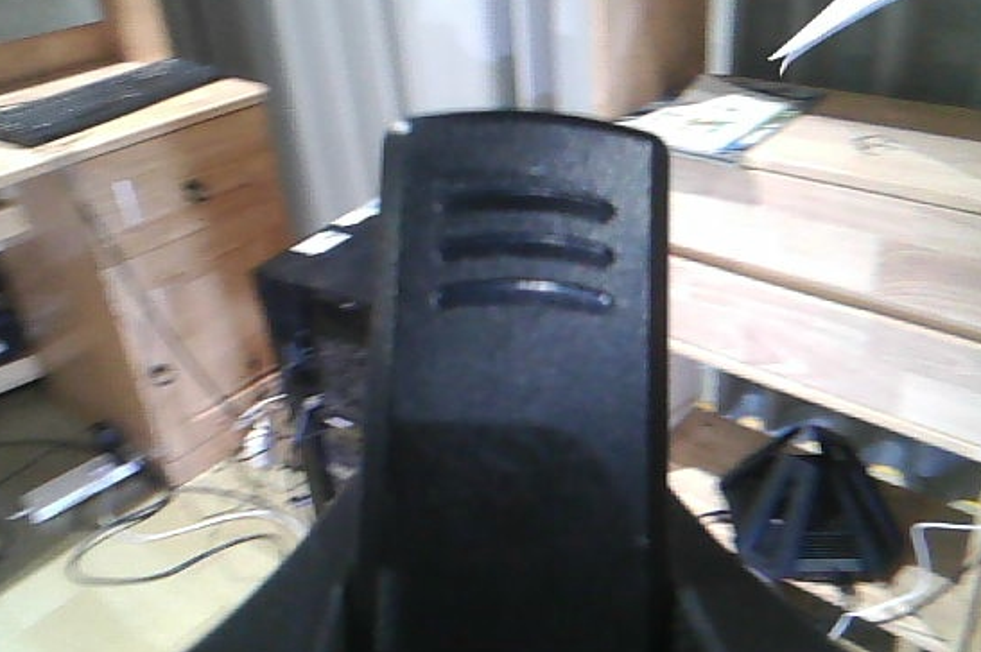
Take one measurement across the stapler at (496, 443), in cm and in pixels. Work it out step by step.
Real size ≈ 3.3 cm
Opposite edges: (364, 443), (666, 443)
Apparent size = 666 - 364 = 302 px
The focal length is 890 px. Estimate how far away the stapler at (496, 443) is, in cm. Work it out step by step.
Distance from the camera = focal length * real size / apparent size = 890 * 3.3 / 302 = 9.7 cm
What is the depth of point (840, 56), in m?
1.356
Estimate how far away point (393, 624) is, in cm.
9.0
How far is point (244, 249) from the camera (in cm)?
176.1
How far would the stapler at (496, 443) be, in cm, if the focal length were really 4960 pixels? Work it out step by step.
Distance from the camera = focal length * real size / apparent size = 4960 * 3.3 / 302 = 54.2 cm
